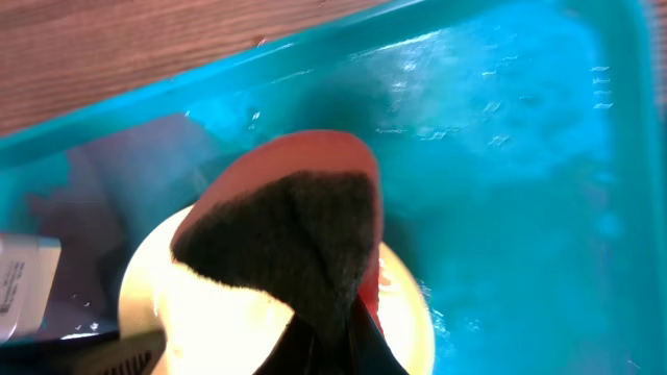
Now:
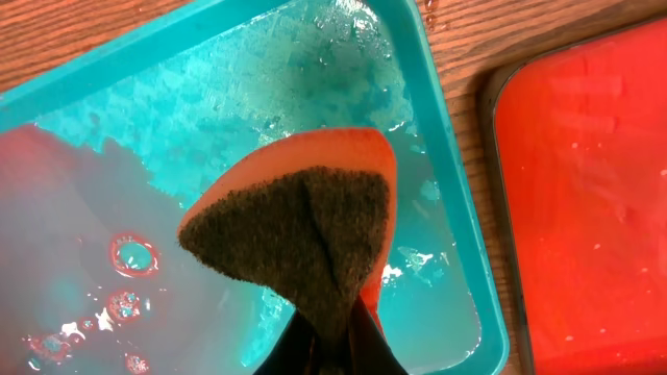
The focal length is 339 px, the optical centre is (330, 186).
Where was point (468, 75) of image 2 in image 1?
out of view
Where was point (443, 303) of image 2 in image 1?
[595, 356]
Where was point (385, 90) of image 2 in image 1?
[575, 109]
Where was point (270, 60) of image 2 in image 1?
[456, 67]
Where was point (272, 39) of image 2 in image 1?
[464, 44]
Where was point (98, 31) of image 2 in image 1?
[277, 21]
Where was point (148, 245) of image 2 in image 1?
hidden
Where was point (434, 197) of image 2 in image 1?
[607, 232]
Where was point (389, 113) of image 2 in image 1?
[575, 134]
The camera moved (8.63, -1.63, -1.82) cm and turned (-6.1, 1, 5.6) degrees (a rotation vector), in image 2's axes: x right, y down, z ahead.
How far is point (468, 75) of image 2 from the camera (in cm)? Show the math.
Same point in image 1: out of view, so can't triangulate
Estimated depth ≈ 18.1 cm
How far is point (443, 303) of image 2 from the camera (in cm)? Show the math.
Same point in image 1: (595, 356)
Lens distortion: small
Without the rotation = (595, 356) rotated by (6.1, -1, -5.6) degrees = (588, 287)
Shift in x = 588 − 443 = 145 px
Pixels from centre = 588 − 330 = 258 px
Depth = (focal length × move right − pixels from centre × move ahead) ÷ shift = (339 × 8.63 − 258 × (-1.82)) ÷ 145 = (2925.57 − (-469.56)) ÷ 145 = 3395.13 ÷ 145 = 23.4 cm
